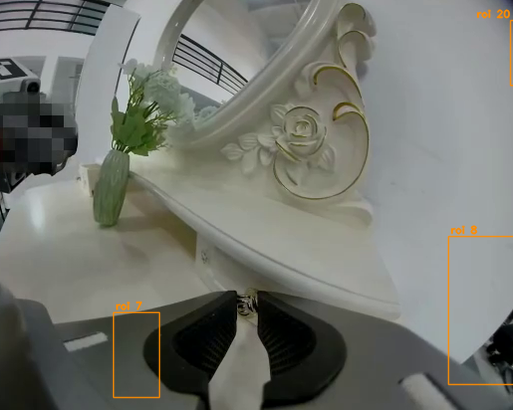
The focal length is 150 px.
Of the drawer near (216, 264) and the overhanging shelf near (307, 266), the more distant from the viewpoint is the drawer.
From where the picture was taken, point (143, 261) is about 15.8 cm away.
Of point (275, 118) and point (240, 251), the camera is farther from point (275, 118).
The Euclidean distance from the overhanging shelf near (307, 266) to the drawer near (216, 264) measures 9.5 cm.
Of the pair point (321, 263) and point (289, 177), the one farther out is point (289, 177).
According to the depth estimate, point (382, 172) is 16.9 cm from the camera.
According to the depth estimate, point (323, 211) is 18.9 cm from the camera.
